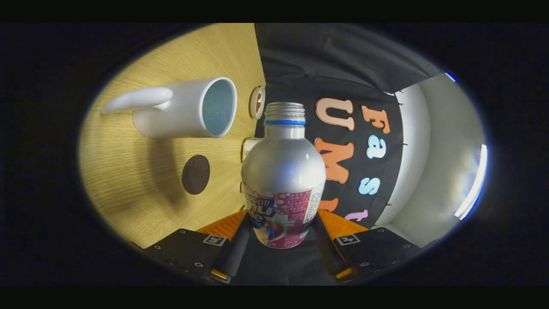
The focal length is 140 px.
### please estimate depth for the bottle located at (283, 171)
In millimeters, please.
The camera is 87 mm from the bottle located at (283, 171).

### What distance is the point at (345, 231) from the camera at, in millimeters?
83 mm from the camera.

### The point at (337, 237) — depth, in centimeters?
7.3 cm or so.

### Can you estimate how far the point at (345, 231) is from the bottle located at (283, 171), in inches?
approx 3.0 in

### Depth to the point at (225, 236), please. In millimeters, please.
Maybe 81 mm.

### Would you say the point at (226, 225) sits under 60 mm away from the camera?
No

